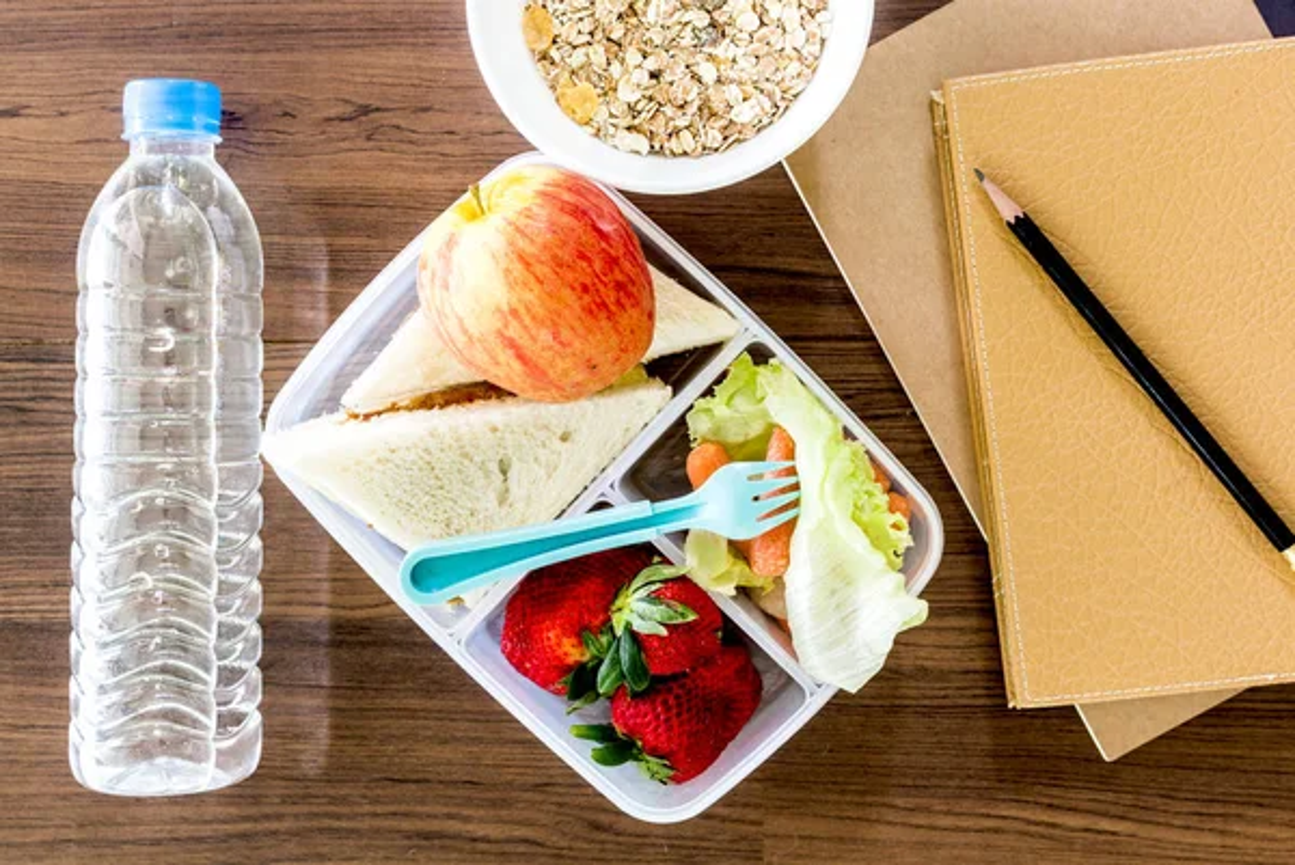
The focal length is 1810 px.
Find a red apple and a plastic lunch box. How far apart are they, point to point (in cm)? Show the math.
Red apple: at (538, 285), depth ≈ 51.2 cm
Plastic lunch box: at (609, 490), depth ≈ 57.3 cm
Gap across the image ≈ 6.3 cm
Depth gap = 57.3 - 51.2 = 6.1 cm
Total distance = sqrt(gap across the image^2 + depth gap^2) = sqrt(6.3^2 + 6.1^2) = 8.8 cm
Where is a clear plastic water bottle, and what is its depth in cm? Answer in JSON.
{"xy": [167, 462], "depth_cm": 61.3}
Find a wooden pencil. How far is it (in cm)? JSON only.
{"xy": [1140, 367], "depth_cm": 57.3}
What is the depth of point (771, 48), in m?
0.540
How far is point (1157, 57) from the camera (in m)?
0.573
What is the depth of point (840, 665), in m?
0.562
